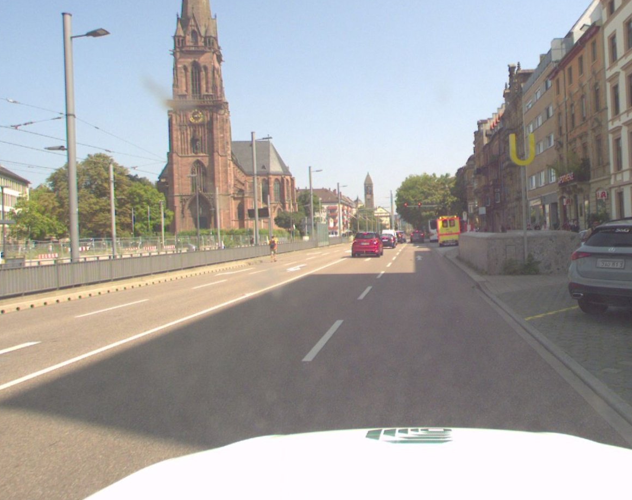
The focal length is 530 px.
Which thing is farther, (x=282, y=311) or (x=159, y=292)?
(x=159, y=292)

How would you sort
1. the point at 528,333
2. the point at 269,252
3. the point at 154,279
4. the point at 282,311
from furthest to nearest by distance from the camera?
the point at 269,252, the point at 154,279, the point at 282,311, the point at 528,333

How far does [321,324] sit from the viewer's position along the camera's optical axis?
8908 millimetres

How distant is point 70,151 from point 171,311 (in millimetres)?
9601

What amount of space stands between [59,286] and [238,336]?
11.5m

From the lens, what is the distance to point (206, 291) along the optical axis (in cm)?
1650

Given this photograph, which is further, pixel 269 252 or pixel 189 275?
pixel 269 252

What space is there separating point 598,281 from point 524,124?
56642 millimetres

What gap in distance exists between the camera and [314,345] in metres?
7.25

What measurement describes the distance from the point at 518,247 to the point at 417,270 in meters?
5.36

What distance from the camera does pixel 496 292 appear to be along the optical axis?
1207cm

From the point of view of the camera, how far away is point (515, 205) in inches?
2555

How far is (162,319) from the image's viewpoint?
34.7 feet

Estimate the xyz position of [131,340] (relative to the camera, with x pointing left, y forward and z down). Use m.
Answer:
(2.59, 8.28, 1.28)

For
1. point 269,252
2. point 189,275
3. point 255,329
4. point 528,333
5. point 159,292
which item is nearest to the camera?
point 528,333

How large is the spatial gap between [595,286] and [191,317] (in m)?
7.26

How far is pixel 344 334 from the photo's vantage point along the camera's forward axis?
8.04 metres

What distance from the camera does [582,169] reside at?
36.7m

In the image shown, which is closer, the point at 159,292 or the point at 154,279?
the point at 159,292

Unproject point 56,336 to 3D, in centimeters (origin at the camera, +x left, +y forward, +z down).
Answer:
(416, 961, 139)

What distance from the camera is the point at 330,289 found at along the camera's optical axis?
14.7m

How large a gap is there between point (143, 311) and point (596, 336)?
9.44 m

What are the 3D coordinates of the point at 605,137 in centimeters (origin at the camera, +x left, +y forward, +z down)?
(-2018, 3358, -773)
